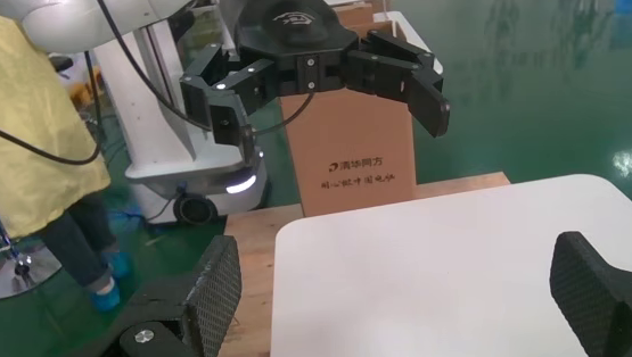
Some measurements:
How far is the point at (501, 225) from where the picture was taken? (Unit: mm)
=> About 735 mm.
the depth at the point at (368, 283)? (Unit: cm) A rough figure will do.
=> It's about 65 cm away.
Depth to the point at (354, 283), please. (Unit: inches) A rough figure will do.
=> 26 in.
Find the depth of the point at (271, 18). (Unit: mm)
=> About 356 mm from the camera.
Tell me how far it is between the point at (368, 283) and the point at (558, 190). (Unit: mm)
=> About 393 mm, straight-line.
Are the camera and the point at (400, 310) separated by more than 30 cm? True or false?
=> True
